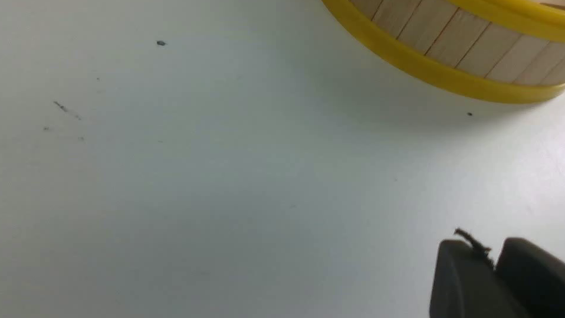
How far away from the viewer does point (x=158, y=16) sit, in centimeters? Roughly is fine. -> 28 cm
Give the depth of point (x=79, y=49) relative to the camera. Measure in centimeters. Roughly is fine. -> 25 cm
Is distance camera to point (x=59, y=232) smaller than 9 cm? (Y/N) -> N
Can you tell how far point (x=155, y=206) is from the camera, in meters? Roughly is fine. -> 0.22 m
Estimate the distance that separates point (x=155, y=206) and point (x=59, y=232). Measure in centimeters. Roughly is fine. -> 4 cm
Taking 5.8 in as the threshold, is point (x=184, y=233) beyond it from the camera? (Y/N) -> Y
